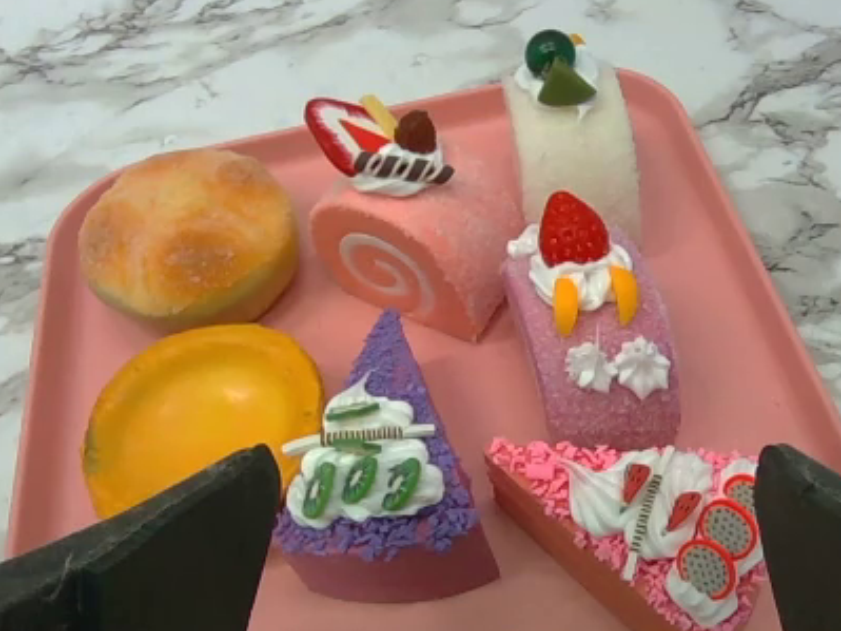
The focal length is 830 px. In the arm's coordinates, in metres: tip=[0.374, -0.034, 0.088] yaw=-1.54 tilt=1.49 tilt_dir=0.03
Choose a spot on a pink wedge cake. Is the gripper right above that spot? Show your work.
Pink wedge cake: at (641, 532)
Going straight down, the gripper lands at: (540, 604)
Error right in the image: about 0.025 m
Error up in the image: about 0.002 m
Image right, in the arm's axes = (cos(yaw), sin(yaw)) = (cos(-1.54), sin(-1.54)) = (0.031, -1.000)
Image up, in the arm's axes = (-sin(yaw), cos(yaw)) = (1.000, 0.031)
Move = error right * image right + error up * image up = 0.025 * (0.031, -1.000) + 0.002 * (1.000, 0.031) = (0.003, -0.025) m
Goal = tip + move = (0.374, -0.034) + (0.003, -0.025) = (0.377, -0.059) m
Distance to move = sqrt(0.003^2 + (-0.025)^2) = 0.025 m
Lined up (within 0.02 m)? 0.025 >= 0.02, so no
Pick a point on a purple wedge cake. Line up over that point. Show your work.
Purple wedge cake: at (378, 484)
Going straight down, the gripper lands at: (540, 604)
Error right in the image: about -0.034 m
Error up in the image: about 0.016 m
Image right, in the arm's axes = (cos(yaw), sin(yaw)) = (cos(-1.54), sin(-1.54)) = (0.031, -1.000)
Image up, in the arm's axes = (-sin(yaw), cos(yaw)) = (1.000, 0.031)
Move = error right * image right + error up * image up = -0.034 * (0.031, -1.000) + 0.016 * (1.000, 0.031) = (0.015, 0.034) m
Goal = tip + move = (0.374, -0.034) + (0.015, 0.034) = (0.389, 0.000) m
Distance to move = sqrt(0.015^2 + 0.034^2) = 0.037 m
Lined up before moving (within 0.02 m)? 0.037 >= 0.02, so no
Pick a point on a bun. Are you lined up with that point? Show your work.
Bun: at (188, 233)
Going straight down, the gripper lands at: (540, 604)
Error right in the image: about -0.098 m
Error up in the image: about 0.099 m
Image right, in the arm's axes = (cos(yaw), sin(yaw)) = (cos(-1.54), sin(-1.54)) = (0.031, -1.000)
Image up, in the arm's axes = (-sin(yaw), cos(yaw)) = (1.000, 0.031)
Move = error right * image right + error up * image up = -0.098 * (0.031, -1.000) + 0.099 * (1.000, 0.031) = (0.096, 0.101) m
Goal = tip + move = (0.374, -0.034) + (0.096, 0.101) = (0.470, 0.067) m
Distance to move = sqrt(0.096^2 + 0.101^2) = 0.139 m
Lined up (within 0.02 m)? 0.139 >= 0.02, so no
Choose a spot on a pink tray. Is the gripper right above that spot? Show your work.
Pink tray: at (747, 252)
Going straight down, the gripper lands at: (540, 604)
Error right in the image: about 0.065 m
Error up in the image: about 0.100 m
Image right, in the arm's axes = (cos(yaw), sin(yaw)) = (cos(-1.54), sin(-1.54)) = (0.031, -1.000)
Image up, in the arm's axes = (-sin(yaw), cos(yaw)) = (1.000, 0.031)
Move = error right * image right + error up * image up = 0.065 * (0.031, -1.000) + 0.100 * (1.000, 0.031) = (0.102, -0.062) m
Goal = tip + move = (0.374, -0.034) + (0.102, -0.062) = (0.476, -0.096) m
Distance to move = sqrt(0.102^2 + (-0.062)^2) = 0.119 m
Lined up (within 0.02 m)? 0.119 >= 0.02, so no
